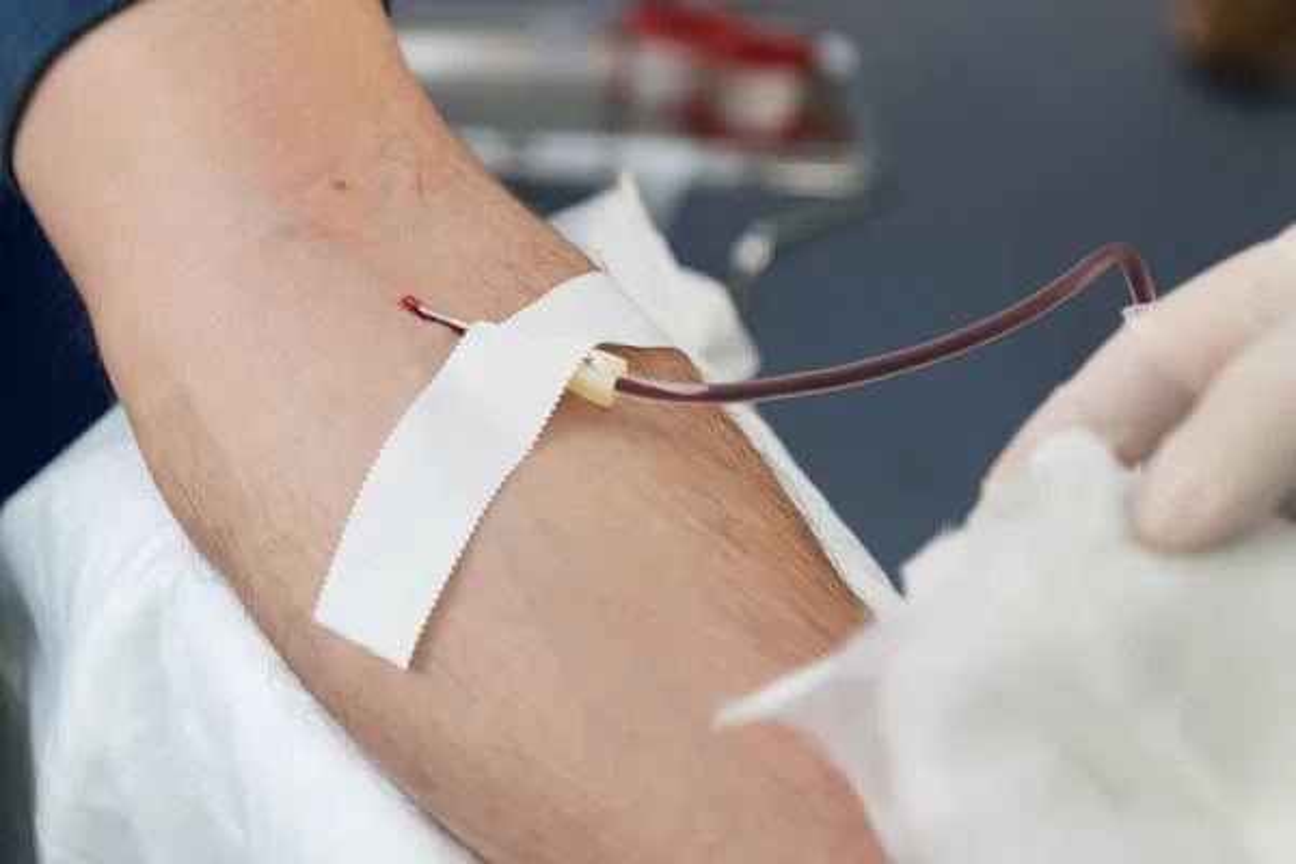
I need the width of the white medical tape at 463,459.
2.9 centimetres
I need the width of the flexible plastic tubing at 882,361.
0.5 centimetres
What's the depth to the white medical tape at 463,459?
52.3 centimetres
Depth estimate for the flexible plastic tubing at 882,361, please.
49.5 centimetres
